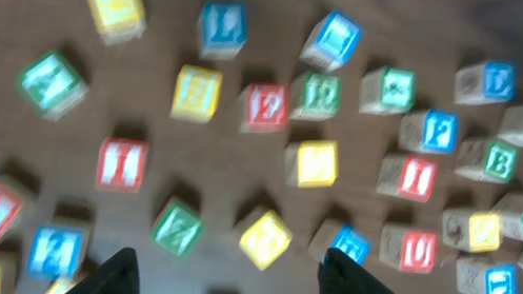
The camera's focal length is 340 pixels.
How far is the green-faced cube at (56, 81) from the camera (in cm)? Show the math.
Real span ≈ 3.6 cm
Endpoints: (32, 102), (73, 68)
Span in pixels = √((73 − 32)² + (102 − 68)²) = 53 px
Depth = focal length × real span ÷ span in pixels = 340 × 3.6 ÷ 53 = 23.1 cm
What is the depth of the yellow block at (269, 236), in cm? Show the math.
Real span ≈ 3.5 cm
Endpoints: (248, 255), (283, 225)
Span in pixels = √((283 − 248)² + (255 − 225)²) = 46 px
Depth = focal length × real span ÷ span in pixels = 340 × 3.5 ÷ 46 = 25.9 cm
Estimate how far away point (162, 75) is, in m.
0.27
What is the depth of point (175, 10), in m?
0.28
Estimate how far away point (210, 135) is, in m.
0.28
